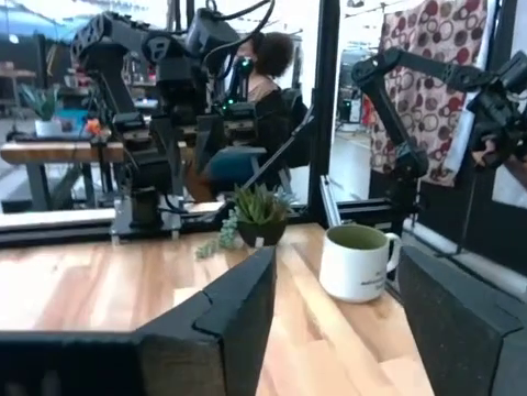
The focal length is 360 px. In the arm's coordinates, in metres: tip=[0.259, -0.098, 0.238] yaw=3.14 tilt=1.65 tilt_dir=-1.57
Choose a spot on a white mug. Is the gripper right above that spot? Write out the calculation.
White mug: pixel (357, 264)
Where the gripper would land: below the picture
Gap right in the picture ≈ 0.062 m
Gap up in the picture ≈ 0.359 m
Picture right, in the arm's axes = (cos(yaw), sin(yaw)) = (cos(3.14), sin(3.14)) = (-1.000, 0.002)
Picture up, in the arm's axes = (-sin(yaw), cos(yaw)) = (-0.002, -1.000)
Move = gap right * picture right + gap up * picture up = 0.062 * (-1.000, 0.002) + 0.359 * (-0.002, -1.000) = (-0.063, -0.359) m
New position = tip + move = (0.259, -0.098) + (-0.063, -0.359) = (0.196, -0.457) m
Distance to move = sqrt((-0.063)^2 + (-0.359)^2) = 0.364 m
Lined up (within 0.02 m)? 0.364 >= 0.02, so no
